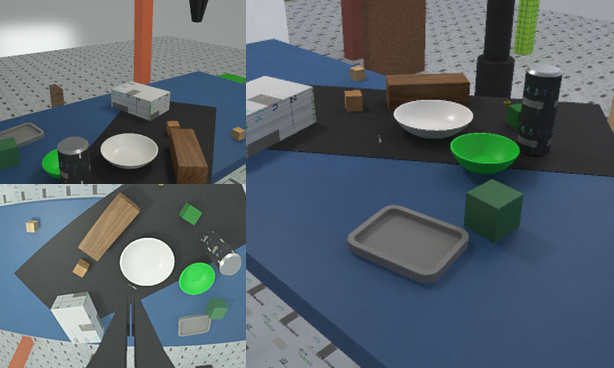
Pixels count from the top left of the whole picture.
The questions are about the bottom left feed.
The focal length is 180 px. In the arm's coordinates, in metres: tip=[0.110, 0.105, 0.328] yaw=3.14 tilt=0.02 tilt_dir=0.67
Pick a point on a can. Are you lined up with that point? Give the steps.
Can: at (221, 253)
Going straight down, the gripper lands at: (134, 211)
Offset right in the picture ≈ 0.178 m
Offset up in the picture ≈ -0.060 m
Picture right, in the arm's axes = (cos(yaw), sin(yaw)) = (cos(3.14), sin(3.14)) = (-1.000, 0.002)
Picture up, in the arm's axes = (-sin(yaw), cos(yaw)) = (-0.002, -1.000)
Move = offset right × picture right + offset up × picture up = 0.178 × (-1.000, 0.002) + (-0.060) × (-0.002, -1.000) = (-0.178, 0.060) m
New position = tip + move = (0.110, 0.105) + (-0.178, 0.060) = (-0.068, 0.165) m
Distance to move = √((-0.178)² + 0.060²) = 0.188 m
Lined up (within 0.02 m)? 0.188 ≥ 0.02, so no
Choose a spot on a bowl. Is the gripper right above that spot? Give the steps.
Bowl: at (147, 261)
Going straight down, the gripper lands at: (134, 211)
Offset right in the picture ≈ 0.035 m
Offset up in the picture ≈ -0.143 m
Picture right, in the arm's axes = (cos(yaw), sin(yaw)) = (cos(3.14), sin(3.14)) = (-1.000, 0.002)
Picture up, in the arm's axes = (-sin(yaw), cos(yaw)) = (-0.002, -1.000)
Move = offset right × picture right + offset up × picture up = 0.035 × (-1.000, 0.002) + (-0.143) × (-0.002, -1.000) = (-0.035, 0.143) m
New position = tip + move = (0.110, 0.105) + (-0.035, 0.143) = (0.075, 0.248) m
Distance to move = √((-0.035)² + 0.143²) = 0.147 m
Lined up (within 0.02 m)? 0.147 ≥ 0.02, so no
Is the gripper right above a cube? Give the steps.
Cube: at (190, 214)
Going straight down, the gripper lands at: (134, 211)
Offset right in the picture ≈ 0.124 m
Offset up in the picture ≈ -0.003 m
Picture right, in the arm's axes = (cos(yaw), sin(yaw)) = (cos(3.14), sin(3.14)) = (-1.000, 0.002)
Picture up, in the arm's axes = (-sin(yaw), cos(yaw)) = (-0.002, -1.000)
Move = offset right × picture right + offset up × picture up = 0.124 × (-1.000, 0.002) + (-0.003) × (-0.002, -1.000) = (-0.124, 0.003) m
New position = tip + move = (0.110, 0.105) + (-0.124, 0.003) = (-0.014, 0.108) m
Distance to move = √((-0.124)² + 0.003²) = 0.124 m
Lined up (within 0.02 m)? 0.124 ≥ 0.02, so no
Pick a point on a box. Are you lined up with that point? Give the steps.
Box: at (78, 317)
Going straight down, the gripper lands at: (134, 211)
Offset right in the picture ≈ -0.159 m
Offset up in the picture ≈ -0.297 m
Picture right, in the arm's axes = (cos(yaw), sin(yaw)) = (cos(3.14), sin(3.14)) = (-1.000, 0.002)
Picture up, in the arm's axes = (-sin(yaw), cos(yaw)) = (-0.002, -1.000)
Move = offset right × picture right + offset up × picture up = -0.159 × (-1.000, 0.002) + (-0.297) × (-0.002, -1.000) = (0.160, 0.297) m
New position = tip + move = (0.110, 0.105) + (0.160, 0.297) = (0.270, 0.402) m
Distance to move = √(0.160² + 0.297²) = 0.337 m
Lined up (within 0.02 m)? 0.337 ≥ 0.02, so no
